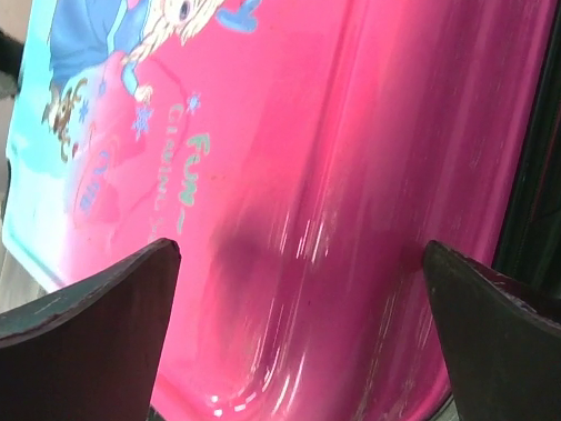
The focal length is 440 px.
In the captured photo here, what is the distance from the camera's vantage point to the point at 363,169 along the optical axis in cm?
12.6

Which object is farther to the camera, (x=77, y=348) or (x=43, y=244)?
(x=43, y=244)

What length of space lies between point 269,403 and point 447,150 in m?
0.098

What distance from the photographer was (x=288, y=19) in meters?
0.149

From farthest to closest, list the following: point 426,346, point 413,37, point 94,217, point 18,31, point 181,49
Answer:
point 18,31, point 94,217, point 181,49, point 426,346, point 413,37

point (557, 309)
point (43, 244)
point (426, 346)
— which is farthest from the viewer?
point (43, 244)

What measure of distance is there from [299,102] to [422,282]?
72 mm

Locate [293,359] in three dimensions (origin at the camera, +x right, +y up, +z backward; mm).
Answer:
(4, -46, -135)

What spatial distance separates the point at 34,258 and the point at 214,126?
0.642 ft

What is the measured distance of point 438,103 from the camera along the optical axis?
0.422ft

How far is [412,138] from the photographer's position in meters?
0.126

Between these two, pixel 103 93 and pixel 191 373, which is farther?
pixel 103 93

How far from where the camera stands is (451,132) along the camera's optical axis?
0.134 m

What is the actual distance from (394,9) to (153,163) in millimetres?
124

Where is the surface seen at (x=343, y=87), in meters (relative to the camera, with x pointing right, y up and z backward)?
(0.019, 0.037, -0.129)

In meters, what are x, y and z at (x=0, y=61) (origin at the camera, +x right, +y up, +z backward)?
(-0.277, 0.148, -0.437)

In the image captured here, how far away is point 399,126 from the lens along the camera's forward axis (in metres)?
0.125

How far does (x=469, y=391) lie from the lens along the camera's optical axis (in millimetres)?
108

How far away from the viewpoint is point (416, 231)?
135mm

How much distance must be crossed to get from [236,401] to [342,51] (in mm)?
120

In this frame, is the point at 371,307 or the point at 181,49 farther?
the point at 181,49

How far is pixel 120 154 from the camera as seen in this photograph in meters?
0.223

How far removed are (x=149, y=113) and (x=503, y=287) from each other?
0.170 metres
